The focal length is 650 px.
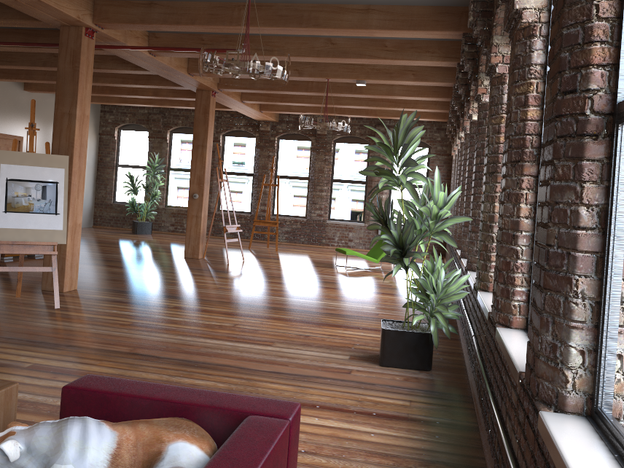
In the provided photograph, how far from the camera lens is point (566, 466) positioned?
178 cm

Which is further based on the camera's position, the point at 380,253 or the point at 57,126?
the point at 380,253

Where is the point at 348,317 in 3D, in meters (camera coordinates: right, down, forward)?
(0.41, 0.93, 7.30)

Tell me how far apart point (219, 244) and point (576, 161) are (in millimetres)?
13197

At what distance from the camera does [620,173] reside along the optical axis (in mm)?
2050

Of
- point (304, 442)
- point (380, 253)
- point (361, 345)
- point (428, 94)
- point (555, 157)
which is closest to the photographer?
point (555, 157)

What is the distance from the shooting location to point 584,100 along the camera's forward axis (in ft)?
7.06

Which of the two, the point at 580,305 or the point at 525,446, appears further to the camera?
the point at 525,446

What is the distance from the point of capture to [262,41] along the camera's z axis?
8417mm

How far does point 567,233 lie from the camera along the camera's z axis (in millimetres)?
2211

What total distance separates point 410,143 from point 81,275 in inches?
217

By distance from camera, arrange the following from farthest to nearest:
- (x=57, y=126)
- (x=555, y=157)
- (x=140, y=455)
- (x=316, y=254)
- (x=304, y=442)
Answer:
(x=316, y=254) > (x=57, y=126) > (x=304, y=442) > (x=555, y=157) > (x=140, y=455)

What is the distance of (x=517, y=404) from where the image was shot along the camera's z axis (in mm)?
2722

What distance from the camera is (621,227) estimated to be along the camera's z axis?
6.60 feet

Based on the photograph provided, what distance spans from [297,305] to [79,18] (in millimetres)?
4116

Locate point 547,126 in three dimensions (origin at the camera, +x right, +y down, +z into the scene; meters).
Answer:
(0.89, -0.41, 2.42)

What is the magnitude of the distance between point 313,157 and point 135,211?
4.73 meters

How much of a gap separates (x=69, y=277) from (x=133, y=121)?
1026 cm

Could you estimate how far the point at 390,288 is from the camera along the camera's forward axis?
32.4ft

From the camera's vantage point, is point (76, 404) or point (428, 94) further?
point (428, 94)

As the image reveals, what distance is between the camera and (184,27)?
23.5 feet

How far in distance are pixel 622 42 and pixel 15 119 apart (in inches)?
550

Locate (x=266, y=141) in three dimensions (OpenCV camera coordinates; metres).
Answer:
(-1.16, -2.36, 16.38)
